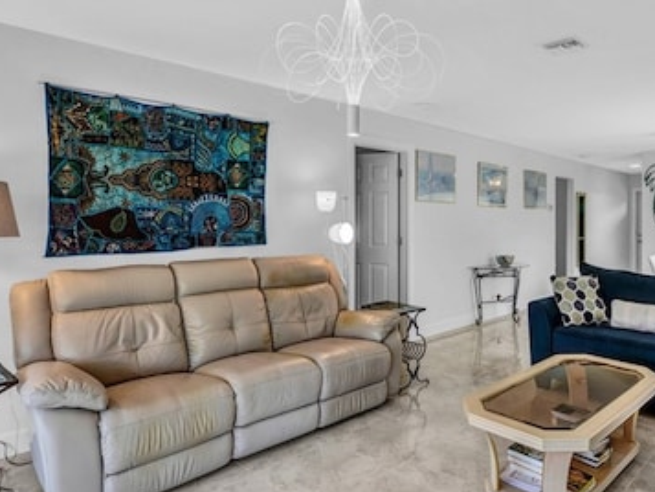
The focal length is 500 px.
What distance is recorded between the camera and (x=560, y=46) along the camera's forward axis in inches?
113

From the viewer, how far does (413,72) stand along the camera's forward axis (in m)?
3.65

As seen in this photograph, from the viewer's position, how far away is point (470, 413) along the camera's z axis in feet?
7.09

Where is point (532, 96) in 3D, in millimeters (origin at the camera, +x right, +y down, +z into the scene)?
(1783, -1288, 4039)

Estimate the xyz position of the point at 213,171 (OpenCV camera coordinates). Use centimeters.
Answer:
(-78, -54, 381)

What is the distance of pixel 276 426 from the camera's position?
2.91m

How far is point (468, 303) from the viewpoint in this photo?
589 centimetres

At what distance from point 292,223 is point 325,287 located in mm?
688

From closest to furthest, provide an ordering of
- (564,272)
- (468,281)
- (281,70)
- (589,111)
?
(281,70) → (589,111) → (468,281) → (564,272)

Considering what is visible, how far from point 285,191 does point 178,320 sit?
1.44 metres

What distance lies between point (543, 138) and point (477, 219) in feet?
4.54

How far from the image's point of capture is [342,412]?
10.5 feet

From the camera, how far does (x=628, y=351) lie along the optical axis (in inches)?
120

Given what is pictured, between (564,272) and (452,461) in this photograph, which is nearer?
(452,461)

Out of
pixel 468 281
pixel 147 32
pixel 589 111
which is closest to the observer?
pixel 147 32

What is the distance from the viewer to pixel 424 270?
535cm

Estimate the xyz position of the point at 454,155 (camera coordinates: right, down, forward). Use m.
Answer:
(1.51, -1.06, 5.64)

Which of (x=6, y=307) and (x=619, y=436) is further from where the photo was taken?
(x=6, y=307)

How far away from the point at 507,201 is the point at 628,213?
540cm

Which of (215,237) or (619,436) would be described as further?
(215,237)

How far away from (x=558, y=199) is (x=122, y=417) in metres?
7.64

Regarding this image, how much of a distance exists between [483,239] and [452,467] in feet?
13.0

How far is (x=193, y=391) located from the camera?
268 centimetres
